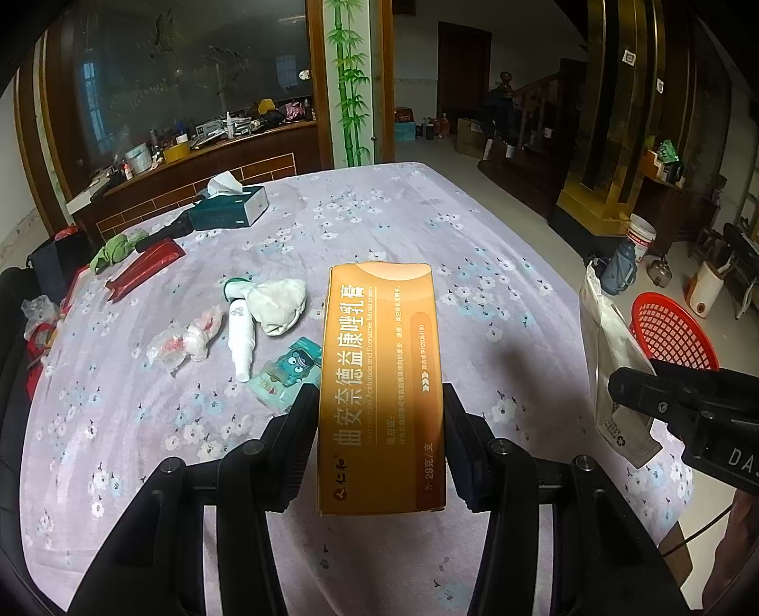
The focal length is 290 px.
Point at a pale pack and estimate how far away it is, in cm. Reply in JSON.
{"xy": [612, 350], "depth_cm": 11.9}
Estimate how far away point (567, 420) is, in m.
0.218
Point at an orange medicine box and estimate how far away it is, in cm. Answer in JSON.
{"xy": [382, 379], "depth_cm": 10.6}
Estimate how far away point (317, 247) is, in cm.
42.6
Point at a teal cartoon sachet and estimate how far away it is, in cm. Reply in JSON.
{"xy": [289, 370], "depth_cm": 25.1}
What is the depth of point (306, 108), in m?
0.868
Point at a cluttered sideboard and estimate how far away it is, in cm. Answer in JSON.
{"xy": [200, 156], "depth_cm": 79.4}
